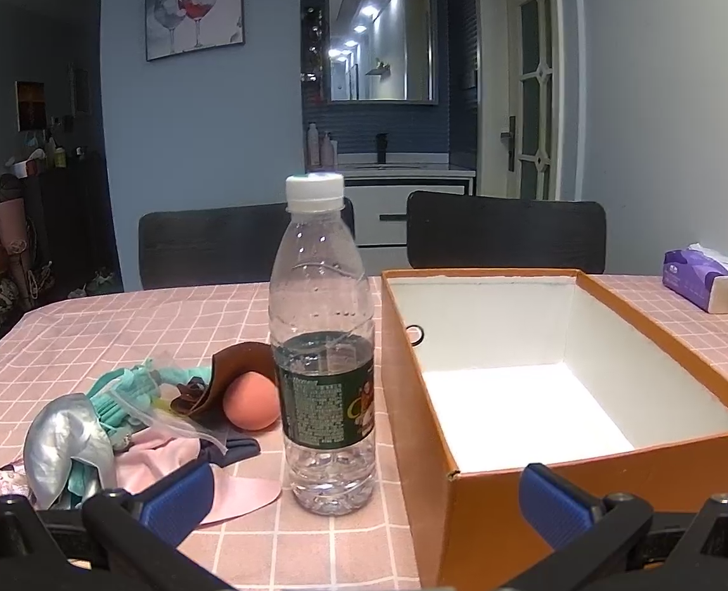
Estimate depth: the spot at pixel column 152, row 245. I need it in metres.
0.84
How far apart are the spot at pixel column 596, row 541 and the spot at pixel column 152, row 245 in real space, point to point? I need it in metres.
0.90
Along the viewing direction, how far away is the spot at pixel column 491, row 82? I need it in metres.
1.96
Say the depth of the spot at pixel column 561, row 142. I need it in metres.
1.32
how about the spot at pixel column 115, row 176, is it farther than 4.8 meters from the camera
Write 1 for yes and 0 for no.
0
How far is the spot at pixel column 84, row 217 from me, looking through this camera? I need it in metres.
3.08
